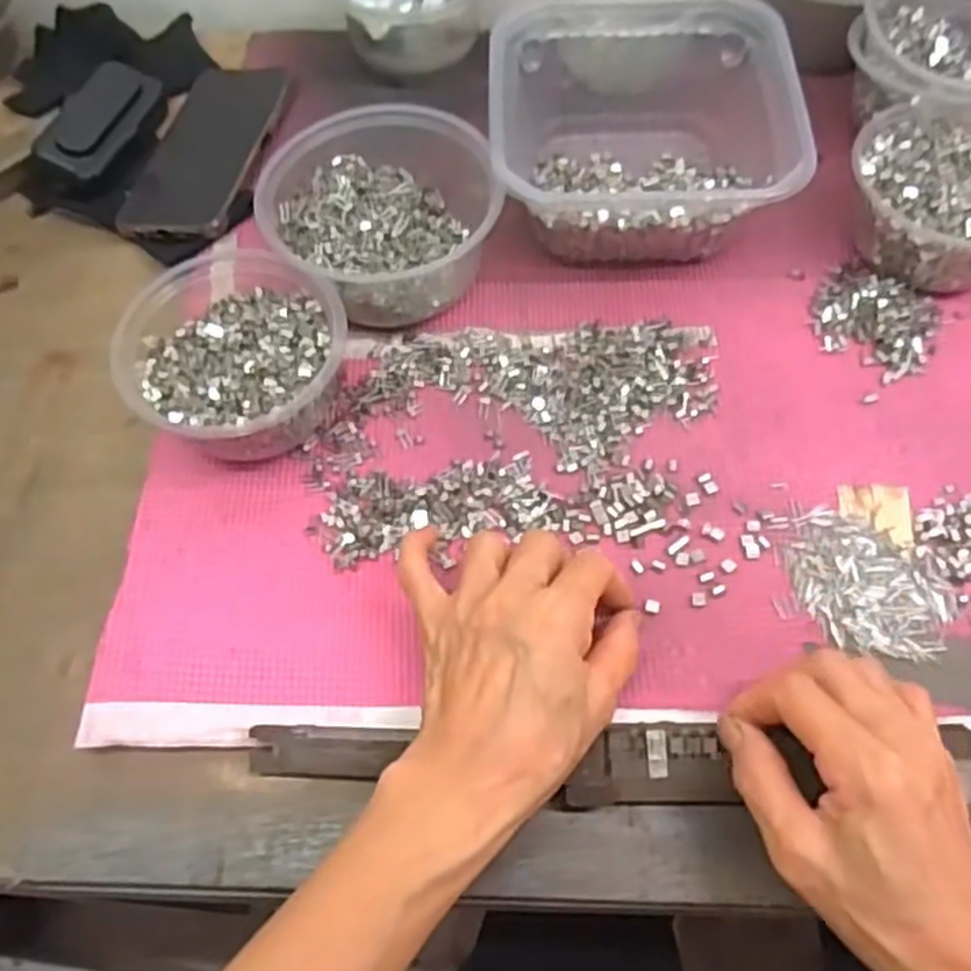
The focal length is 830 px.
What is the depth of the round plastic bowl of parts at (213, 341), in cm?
44.8
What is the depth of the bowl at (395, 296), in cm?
49.5
